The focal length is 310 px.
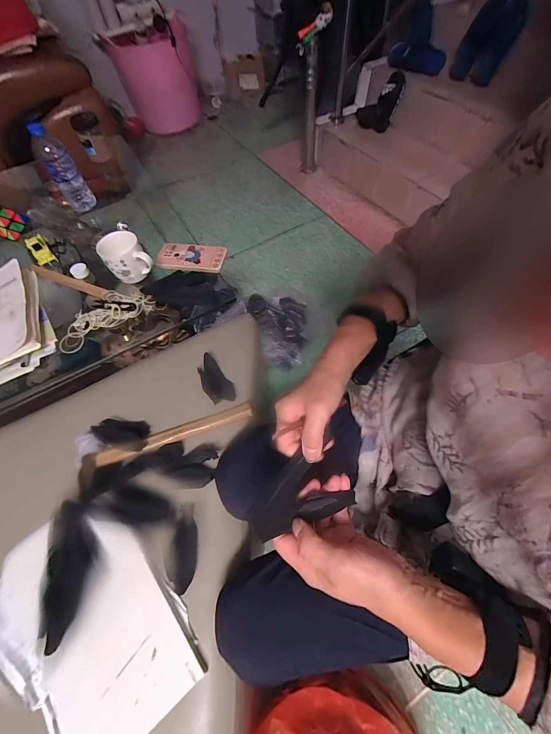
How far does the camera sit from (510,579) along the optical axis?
0.277 m

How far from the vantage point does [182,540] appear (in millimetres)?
467

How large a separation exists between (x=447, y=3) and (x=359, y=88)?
18.88 inches

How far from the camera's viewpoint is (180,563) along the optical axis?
451 mm

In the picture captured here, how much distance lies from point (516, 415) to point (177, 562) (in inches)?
18.30

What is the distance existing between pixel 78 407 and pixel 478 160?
161.6cm

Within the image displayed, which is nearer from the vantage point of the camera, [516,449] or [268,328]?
[516,449]

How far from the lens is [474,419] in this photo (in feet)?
0.897

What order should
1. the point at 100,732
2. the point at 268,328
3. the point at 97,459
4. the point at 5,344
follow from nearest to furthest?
the point at 100,732 → the point at 97,459 → the point at 5,344 → the point at 268,328

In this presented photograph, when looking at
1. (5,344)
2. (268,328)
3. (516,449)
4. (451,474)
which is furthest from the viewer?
(268,328)

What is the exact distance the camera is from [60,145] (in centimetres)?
74.9

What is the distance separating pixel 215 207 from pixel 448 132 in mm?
1103

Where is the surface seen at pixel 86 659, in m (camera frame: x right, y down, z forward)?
(-0.244, 0.378, 0.399)

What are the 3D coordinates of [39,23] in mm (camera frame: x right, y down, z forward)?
(-918, -1337, 1204)

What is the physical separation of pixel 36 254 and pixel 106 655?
79.1 centimetres

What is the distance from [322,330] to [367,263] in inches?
18.74

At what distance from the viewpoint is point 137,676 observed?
0.387 meters

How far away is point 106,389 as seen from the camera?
1.972 ft

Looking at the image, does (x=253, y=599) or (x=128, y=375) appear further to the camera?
(x=128, y=375)

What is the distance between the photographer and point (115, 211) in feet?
5.239

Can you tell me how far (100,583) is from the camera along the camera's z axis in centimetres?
44.1

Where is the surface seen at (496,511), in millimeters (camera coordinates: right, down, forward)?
(191, 125, 267)

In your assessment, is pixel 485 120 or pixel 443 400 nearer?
pixel 443 400
